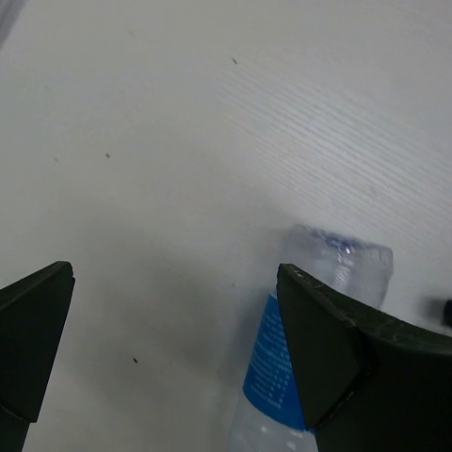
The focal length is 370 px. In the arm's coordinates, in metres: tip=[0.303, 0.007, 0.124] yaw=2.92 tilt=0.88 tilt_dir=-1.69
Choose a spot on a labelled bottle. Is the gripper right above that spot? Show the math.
Labelled bottle: pixel (355, 267)
Where the gripper would land: (201, 250)
Gap right in the picture ≈ 0.093 m
Gap up in the picture ≈ -0.006 m
Picture right, in the arm's axes = (cos(yaw), sin(yaw)) = (cos(2.92), sin(2.92)) = (-0.976, 0.220)
Picture up, in the arm's axes = (-sin(yaw), cos(yaw)) = (-0.220, -0.976)
Move = gap right * picture right + gap up * picture up = 0.093 * (-0.976, 0.220) + (-0.006) * (-0.220, -0.976) = (-0.089, 0.026) m
Target = tip + move = (0.303, 0.007) + (-0.089, 0.026) = (0.214, 0.033) m
Length of the move = sqrt((-0.089)^2 + 0.026^2) = 0.093 m
Lined up (within 0.02 m)? 0.093 >= 0.02, so no
